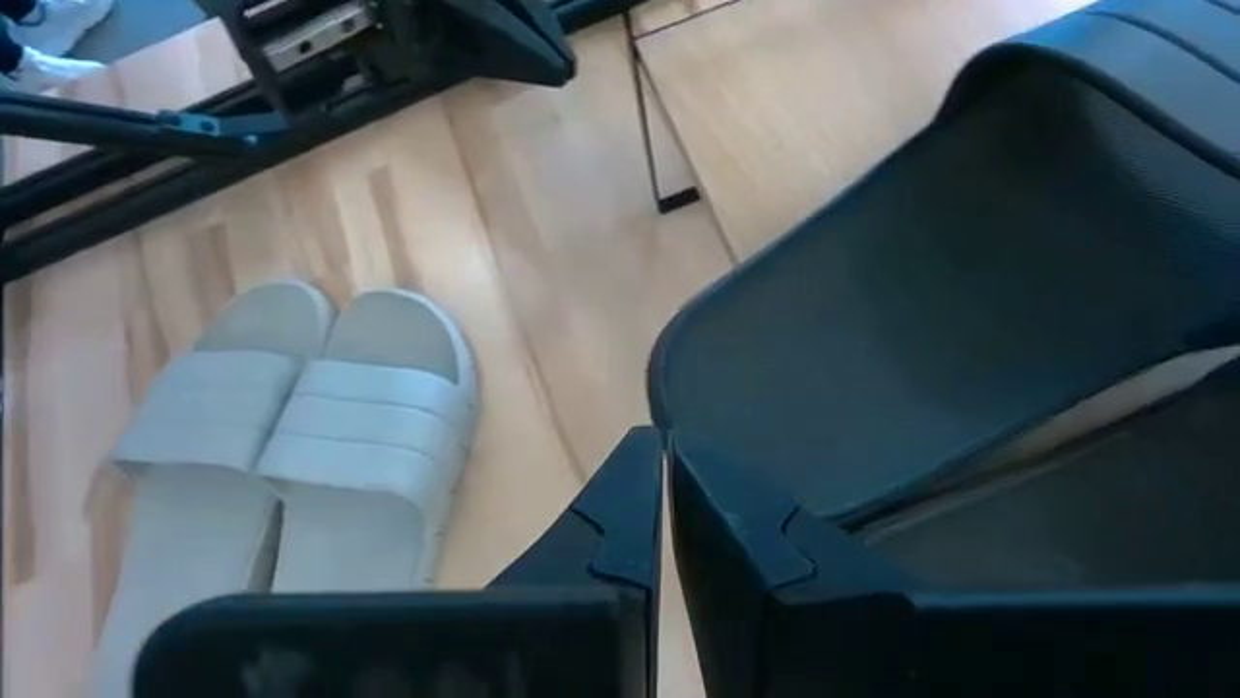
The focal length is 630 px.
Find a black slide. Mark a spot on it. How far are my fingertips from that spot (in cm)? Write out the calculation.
Where the fingertips would meet: pixel (678, 456), depth ≈ 10.9 cm
Black slide: pixel (1014, 270), depth ≈ 19.6 cm
Forward = object depth − fingertip depth = 19.6 − 10.9 = 8.7 cm
Right of the fingertips ≈ 11.4 cm
Down from the fingertips ≈ -4.3 cm
Distance = √(forward² + right² + down²) = √(8.7² + 11.4² + (-4.3)²) = 15.0 cm
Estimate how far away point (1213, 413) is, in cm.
17.6
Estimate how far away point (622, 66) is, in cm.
46.3
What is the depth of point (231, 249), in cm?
46.1
